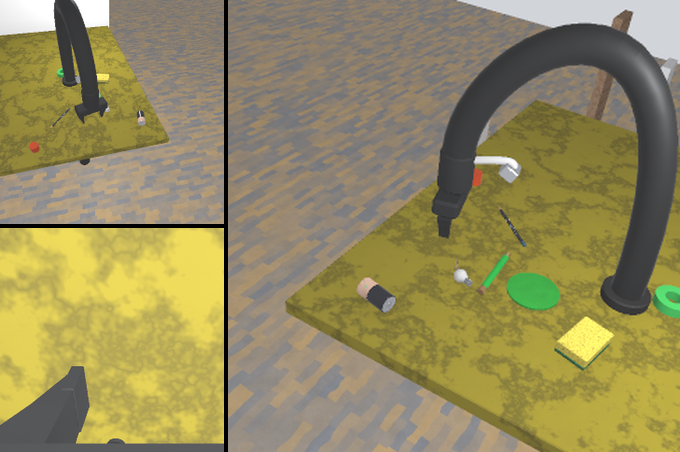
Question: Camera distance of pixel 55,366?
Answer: 0.216 m.

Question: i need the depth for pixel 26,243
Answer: That's 0.190 m.

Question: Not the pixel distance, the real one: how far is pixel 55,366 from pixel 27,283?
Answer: It comes to 0.046 m.

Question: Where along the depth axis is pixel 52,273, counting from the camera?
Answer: 0.194 m from the camera.

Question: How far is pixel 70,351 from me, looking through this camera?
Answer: Roughly 0.211 m.

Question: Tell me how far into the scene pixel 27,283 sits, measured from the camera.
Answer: Looks like 0.198 m.

